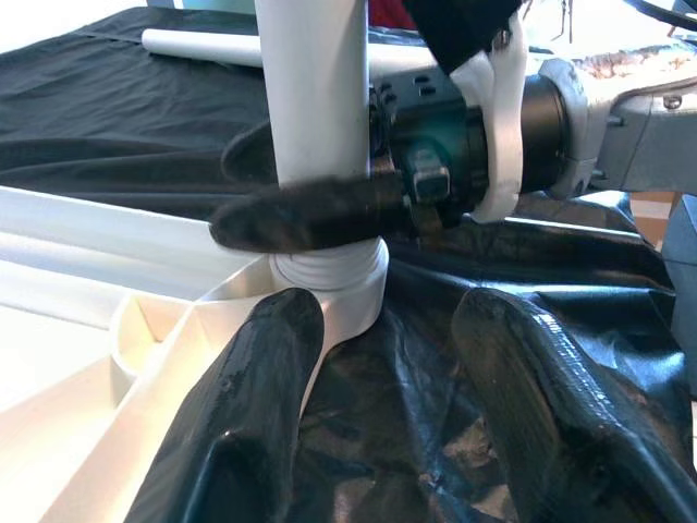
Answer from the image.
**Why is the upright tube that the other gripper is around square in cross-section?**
It isn't square; the upright tube is round.

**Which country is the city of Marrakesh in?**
Morocco

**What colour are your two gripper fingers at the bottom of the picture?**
Black

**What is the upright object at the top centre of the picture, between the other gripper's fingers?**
It is a white cylindrical tube that looks like a furniture leg.

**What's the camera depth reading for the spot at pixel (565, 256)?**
23.3 cm.

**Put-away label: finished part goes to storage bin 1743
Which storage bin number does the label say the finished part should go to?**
Bin 1743

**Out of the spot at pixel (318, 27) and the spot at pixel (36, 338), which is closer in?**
The spot at pixel (318, 27).

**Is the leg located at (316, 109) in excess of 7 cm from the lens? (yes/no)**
Yes.

